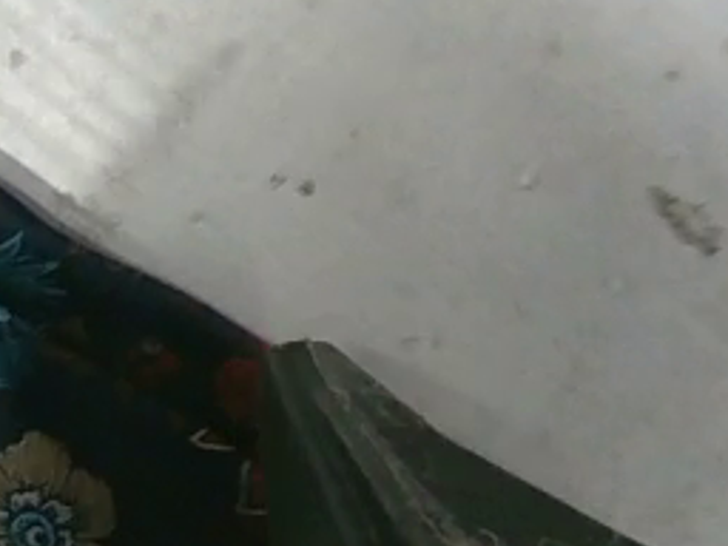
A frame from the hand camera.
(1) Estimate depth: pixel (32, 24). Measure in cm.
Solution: Pixel (32, 24) appears at a camera distance of 15.9 centimetres.
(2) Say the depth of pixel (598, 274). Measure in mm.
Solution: The distance from the camera to pixel (598, 274) is 164 millimetres.
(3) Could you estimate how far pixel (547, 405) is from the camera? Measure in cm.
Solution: Pixel (547, 405) sits 16.9 centimetres from the camera.
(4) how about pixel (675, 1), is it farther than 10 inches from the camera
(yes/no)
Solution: no
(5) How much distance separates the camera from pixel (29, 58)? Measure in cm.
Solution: The distance between the lens and pixel (29, 58) is 16.0 centimetres.
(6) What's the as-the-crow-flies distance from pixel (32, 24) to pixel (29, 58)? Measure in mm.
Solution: The vector from pixel (32, 24) to pixel (29, 58) has a length of 5 millimetres.
